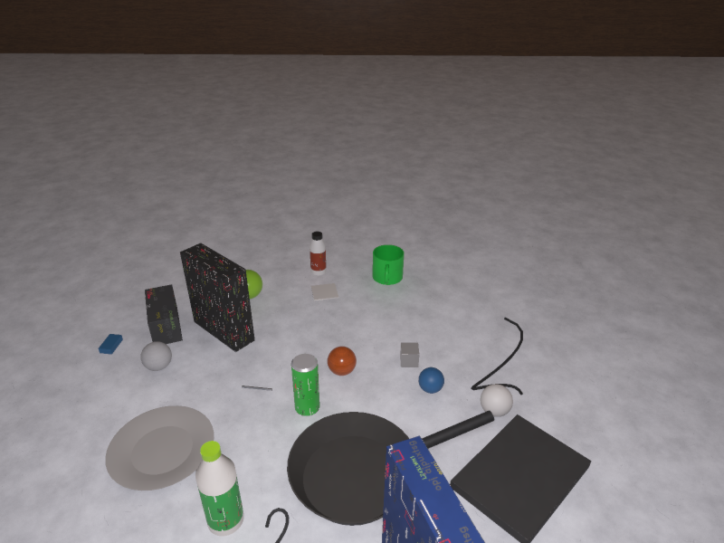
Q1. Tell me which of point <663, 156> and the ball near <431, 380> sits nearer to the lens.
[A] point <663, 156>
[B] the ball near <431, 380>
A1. B

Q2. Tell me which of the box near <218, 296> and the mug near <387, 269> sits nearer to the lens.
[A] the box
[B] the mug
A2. A

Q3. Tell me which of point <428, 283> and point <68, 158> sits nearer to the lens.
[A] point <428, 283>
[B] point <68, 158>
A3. A

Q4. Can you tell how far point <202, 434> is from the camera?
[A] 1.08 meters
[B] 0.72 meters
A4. A

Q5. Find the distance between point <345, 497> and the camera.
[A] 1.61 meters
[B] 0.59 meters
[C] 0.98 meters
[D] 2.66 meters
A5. C

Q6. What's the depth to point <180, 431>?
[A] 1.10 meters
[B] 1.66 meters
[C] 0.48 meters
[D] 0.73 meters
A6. A

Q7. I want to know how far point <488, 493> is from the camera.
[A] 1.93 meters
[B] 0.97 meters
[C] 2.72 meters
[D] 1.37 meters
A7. B

